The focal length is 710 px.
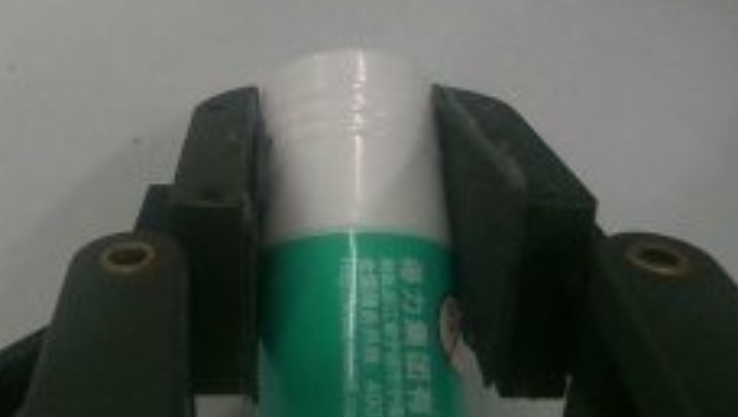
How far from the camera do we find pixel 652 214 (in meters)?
0.134

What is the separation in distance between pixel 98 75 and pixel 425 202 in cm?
6.7

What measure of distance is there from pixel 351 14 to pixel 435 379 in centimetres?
8.2

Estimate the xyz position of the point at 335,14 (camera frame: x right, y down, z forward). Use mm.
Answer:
(-7, -39, 139)

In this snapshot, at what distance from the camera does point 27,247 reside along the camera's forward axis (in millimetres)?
107

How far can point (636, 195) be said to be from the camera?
0.135 m

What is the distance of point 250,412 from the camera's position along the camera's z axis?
0.291ft

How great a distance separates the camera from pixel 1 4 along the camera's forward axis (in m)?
0.125

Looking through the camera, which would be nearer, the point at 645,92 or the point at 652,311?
the point at 652,311

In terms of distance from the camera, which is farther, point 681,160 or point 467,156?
point 681,160

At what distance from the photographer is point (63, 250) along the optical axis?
10.8cm

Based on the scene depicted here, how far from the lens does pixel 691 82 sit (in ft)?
0.490

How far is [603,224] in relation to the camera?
0.131m

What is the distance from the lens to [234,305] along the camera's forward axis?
8.0 centimetres

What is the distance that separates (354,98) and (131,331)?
0.155 ft

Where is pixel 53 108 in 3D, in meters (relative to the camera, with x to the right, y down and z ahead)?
(-0.056, -0.018, 0.118)

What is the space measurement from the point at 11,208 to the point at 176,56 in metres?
0.041

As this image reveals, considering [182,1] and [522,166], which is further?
[182,1]

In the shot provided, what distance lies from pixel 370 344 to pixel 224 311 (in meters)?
0.017

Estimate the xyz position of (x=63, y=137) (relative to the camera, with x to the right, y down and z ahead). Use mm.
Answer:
(-53, -12, 116)

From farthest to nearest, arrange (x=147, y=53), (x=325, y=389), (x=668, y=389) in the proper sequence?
1. (x=147, y=53)
2. (x=325, y=389)
3. (x=668, y=389)

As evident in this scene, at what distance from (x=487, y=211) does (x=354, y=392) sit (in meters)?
0.026

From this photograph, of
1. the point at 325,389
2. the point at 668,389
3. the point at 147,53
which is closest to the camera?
the point at 668,389
